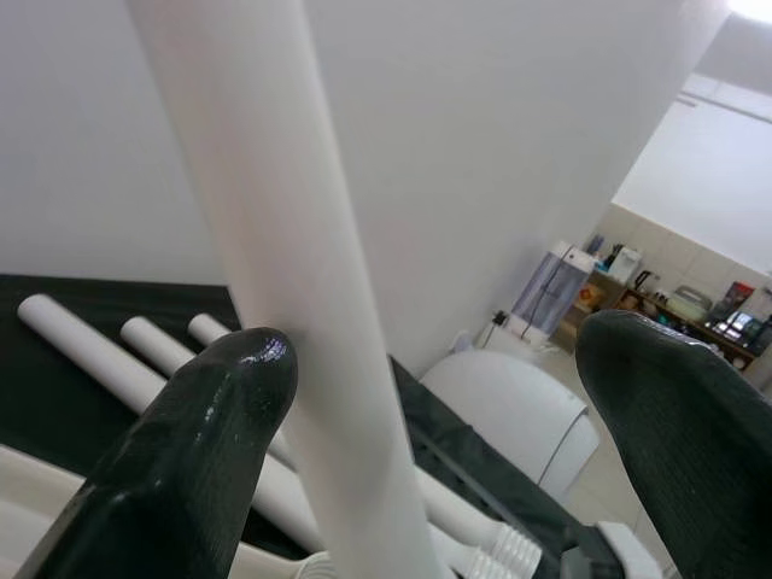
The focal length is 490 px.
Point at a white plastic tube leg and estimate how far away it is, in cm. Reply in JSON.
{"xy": [234, 66], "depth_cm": 8.1}
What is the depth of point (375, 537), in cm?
11.8
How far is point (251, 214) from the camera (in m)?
0.091
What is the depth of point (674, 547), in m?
0.071
